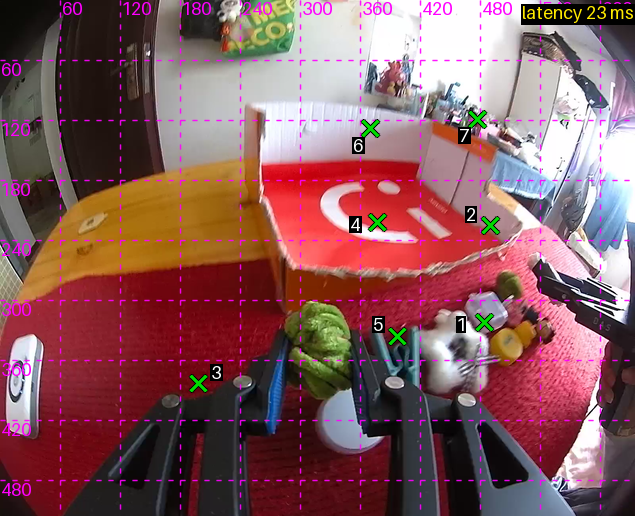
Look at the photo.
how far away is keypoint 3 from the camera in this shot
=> 12.3 centimeters
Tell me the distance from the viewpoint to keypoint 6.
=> 28.8 centimeters
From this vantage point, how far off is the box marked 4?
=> 25.4 centimeters
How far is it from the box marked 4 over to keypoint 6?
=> 15.0 centimeters
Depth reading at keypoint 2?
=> 25.3 centimeters
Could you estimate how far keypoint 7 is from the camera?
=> 101.0 centimeters
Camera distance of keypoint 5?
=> 16.0 centimeters
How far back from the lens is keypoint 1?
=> 16.1 centimeters
